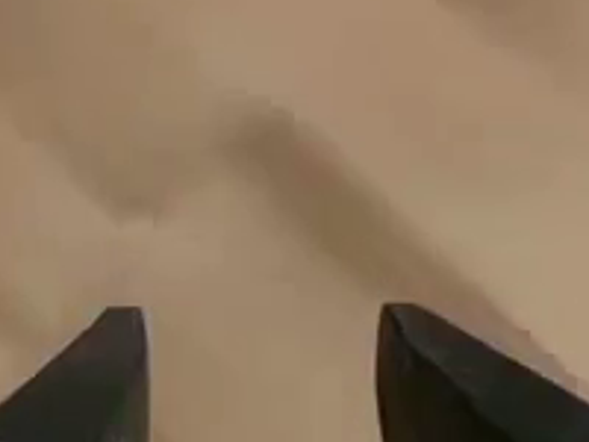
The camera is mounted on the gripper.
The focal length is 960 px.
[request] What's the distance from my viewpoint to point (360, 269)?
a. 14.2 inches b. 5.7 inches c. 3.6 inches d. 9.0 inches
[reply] d
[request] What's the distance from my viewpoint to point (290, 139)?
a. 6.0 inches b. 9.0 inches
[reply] b
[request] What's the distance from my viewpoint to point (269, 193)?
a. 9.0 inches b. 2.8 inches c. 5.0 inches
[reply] a
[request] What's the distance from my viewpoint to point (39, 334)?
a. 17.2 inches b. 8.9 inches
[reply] b
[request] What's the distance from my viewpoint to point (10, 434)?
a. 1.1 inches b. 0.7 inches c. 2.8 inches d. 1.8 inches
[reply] c
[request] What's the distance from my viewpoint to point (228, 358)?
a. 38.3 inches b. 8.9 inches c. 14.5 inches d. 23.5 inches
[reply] b
